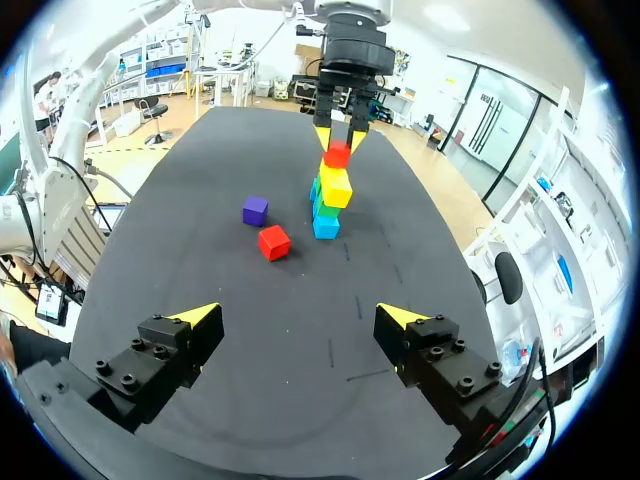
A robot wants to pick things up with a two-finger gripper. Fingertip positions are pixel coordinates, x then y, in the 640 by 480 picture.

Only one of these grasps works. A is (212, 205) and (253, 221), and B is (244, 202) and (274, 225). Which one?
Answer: B

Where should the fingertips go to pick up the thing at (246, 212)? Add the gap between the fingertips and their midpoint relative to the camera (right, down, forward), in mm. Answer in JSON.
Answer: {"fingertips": [[239, 211], [272, 219]], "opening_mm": 53, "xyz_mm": [-77, -27, 314]}

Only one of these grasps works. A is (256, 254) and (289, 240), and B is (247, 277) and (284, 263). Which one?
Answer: A

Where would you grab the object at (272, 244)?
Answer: [[254, 261], [291, 236]]

